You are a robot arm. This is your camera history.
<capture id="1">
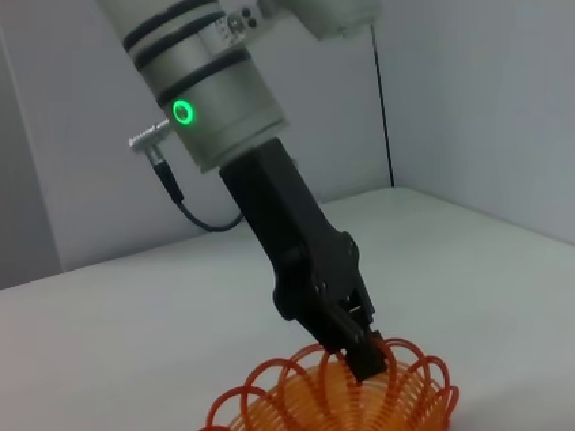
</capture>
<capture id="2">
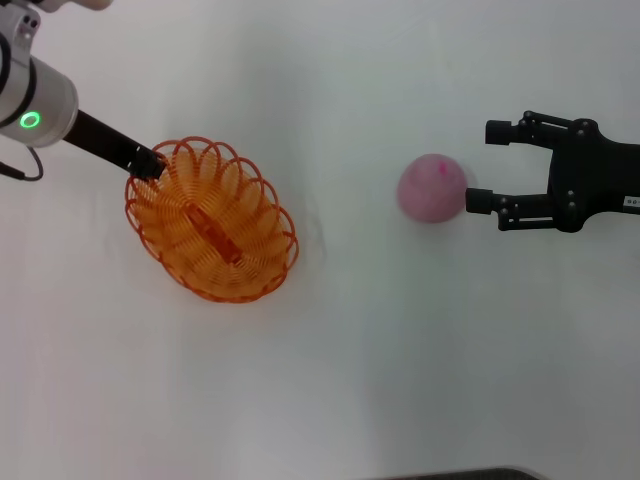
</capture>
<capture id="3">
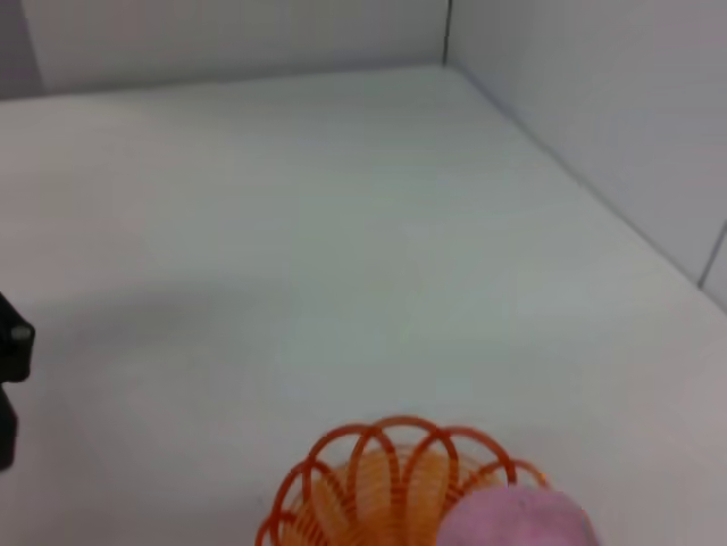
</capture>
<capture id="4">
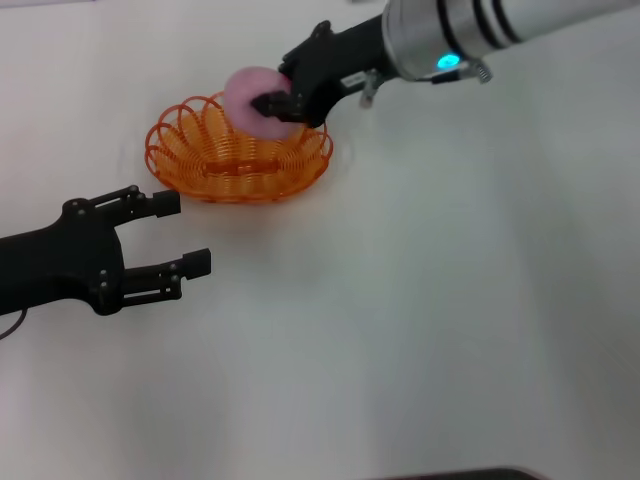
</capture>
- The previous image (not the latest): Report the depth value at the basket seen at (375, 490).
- The depth is 299 millimeters.
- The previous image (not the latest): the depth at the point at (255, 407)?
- Estimated at 360 millimeters.
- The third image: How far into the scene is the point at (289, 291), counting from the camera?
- Estimated at 436 millimeters.
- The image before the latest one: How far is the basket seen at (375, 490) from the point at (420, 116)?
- Approximately 426 millimeters.
